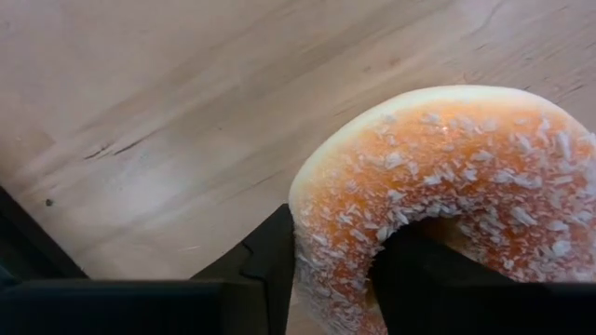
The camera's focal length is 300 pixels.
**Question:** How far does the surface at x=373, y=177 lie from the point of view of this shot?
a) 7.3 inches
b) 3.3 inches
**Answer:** b

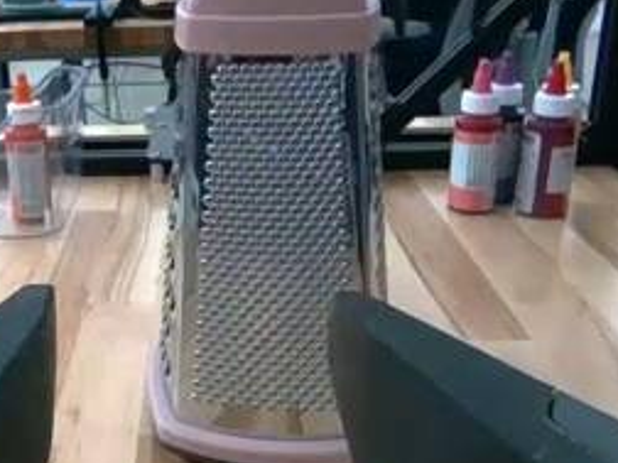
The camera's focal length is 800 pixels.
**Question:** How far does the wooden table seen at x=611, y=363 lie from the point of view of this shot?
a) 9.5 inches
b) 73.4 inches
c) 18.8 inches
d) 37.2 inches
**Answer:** c

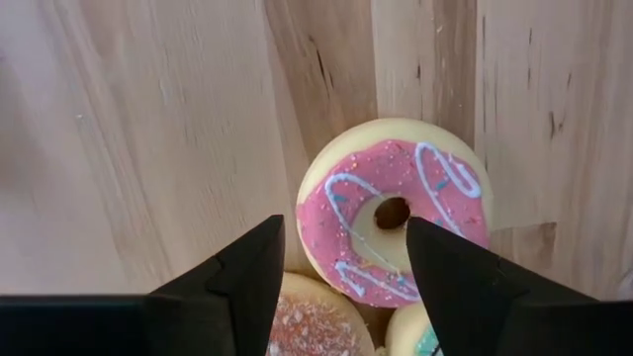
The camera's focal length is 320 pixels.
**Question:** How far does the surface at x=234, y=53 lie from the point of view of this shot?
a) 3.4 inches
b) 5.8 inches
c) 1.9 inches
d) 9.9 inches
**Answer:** b

